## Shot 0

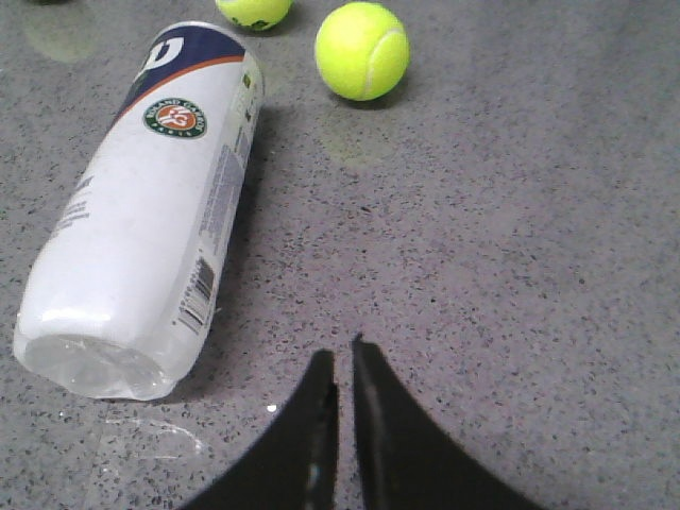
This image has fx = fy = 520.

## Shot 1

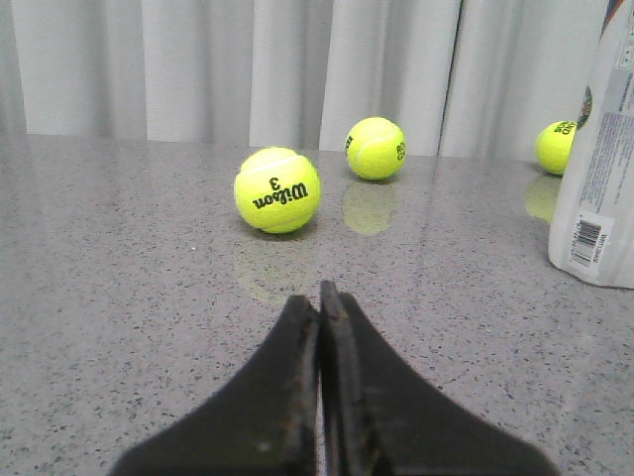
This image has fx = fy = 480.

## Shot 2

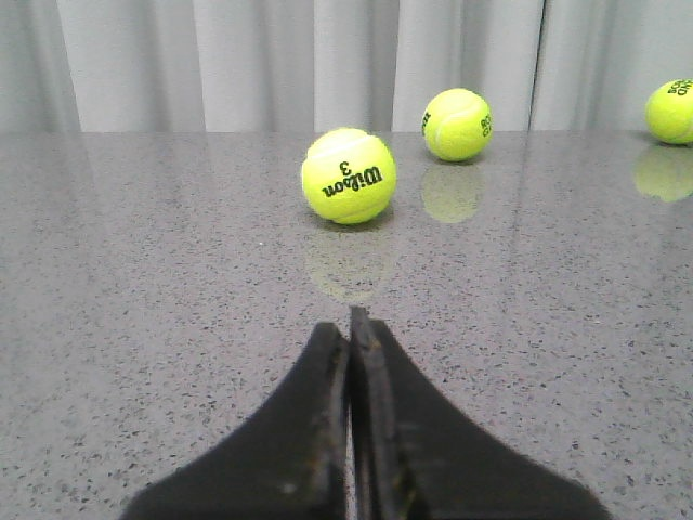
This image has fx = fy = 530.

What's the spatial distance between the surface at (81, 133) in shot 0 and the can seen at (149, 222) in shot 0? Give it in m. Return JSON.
{"value_m": 0.192}
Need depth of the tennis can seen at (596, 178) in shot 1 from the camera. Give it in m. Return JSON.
{"value_m": 0.319}
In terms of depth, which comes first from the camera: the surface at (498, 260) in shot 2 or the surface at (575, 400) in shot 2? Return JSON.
{"value": "surface at (575, 400) in shot 2"}
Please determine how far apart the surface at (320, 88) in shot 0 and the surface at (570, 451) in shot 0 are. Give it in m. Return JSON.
{"value_m": 0.300}
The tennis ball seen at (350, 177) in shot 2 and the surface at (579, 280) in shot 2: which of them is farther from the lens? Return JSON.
{"value": "tennis ball seen at (350, 177) in shot 2"}
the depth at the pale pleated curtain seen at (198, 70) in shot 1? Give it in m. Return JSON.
{"value_m": 0.617}
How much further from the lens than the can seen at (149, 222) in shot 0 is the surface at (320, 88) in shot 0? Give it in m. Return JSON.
{"value_m": 0.195}
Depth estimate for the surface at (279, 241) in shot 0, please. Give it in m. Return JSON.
{"value_m": 0.303}
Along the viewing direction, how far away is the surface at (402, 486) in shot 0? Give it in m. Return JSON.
{"value_m": 0.065}
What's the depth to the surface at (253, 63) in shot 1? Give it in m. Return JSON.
{"value_m": 0.606}
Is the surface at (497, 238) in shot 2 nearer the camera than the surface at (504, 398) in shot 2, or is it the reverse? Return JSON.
{"value": "surface at (504, 398) in shot 2"}
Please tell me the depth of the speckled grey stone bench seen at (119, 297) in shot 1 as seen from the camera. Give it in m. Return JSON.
{"value_m": 0.299}
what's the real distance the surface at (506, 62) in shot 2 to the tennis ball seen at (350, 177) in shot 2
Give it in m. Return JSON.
{"value_m": 0.353}
